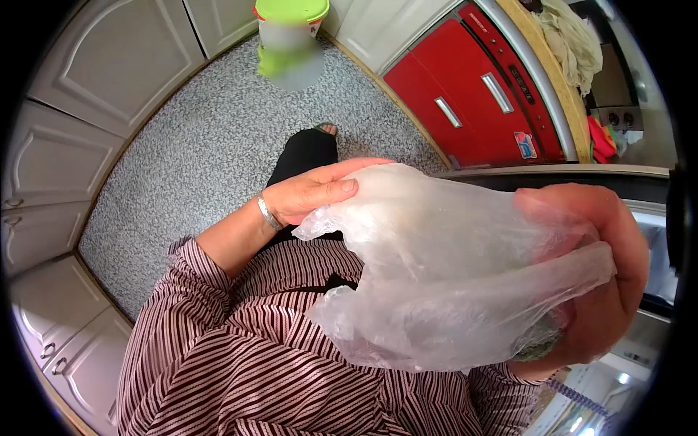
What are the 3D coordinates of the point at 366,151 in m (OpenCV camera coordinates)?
(0.101, -0.296, 0.936)

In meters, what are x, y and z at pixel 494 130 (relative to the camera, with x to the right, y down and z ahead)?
(0.541, -0.320, 0.618)

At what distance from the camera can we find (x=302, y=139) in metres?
0.465

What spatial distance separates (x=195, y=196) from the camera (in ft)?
2.482

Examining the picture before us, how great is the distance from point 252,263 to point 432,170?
96.2 centimetres

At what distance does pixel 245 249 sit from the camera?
288 millimetres

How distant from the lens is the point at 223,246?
10.70 inches

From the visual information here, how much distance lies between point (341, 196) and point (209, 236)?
194 mm

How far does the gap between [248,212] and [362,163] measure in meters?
0.162

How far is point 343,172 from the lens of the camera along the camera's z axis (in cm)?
27.7

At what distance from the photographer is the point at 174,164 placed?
71.5cm

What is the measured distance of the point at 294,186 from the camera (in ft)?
0.863

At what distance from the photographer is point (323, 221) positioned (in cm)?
23.1

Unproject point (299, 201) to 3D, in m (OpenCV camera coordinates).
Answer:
(-0.050, -0.022, 0.259)

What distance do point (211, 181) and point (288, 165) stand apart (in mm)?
520

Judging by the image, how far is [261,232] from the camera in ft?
0.952
